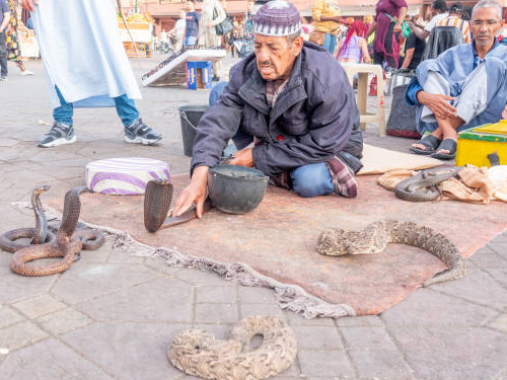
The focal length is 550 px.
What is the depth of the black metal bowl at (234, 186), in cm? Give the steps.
Edges: (207, 185), (268, 185)
True size ~ 32.7 cm
Size in pixels = 268 - 207 = 61 px
Distance from the camera = focal length * true size / size in pixels = 550 * 32.7 / 61 = 294.8 cm
